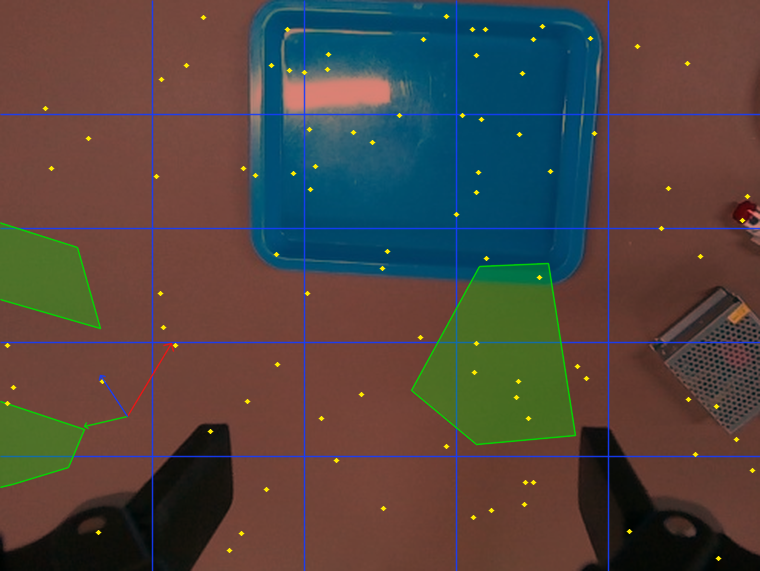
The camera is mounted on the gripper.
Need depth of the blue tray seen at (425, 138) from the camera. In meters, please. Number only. 0.603
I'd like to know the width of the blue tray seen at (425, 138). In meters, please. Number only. 0.338
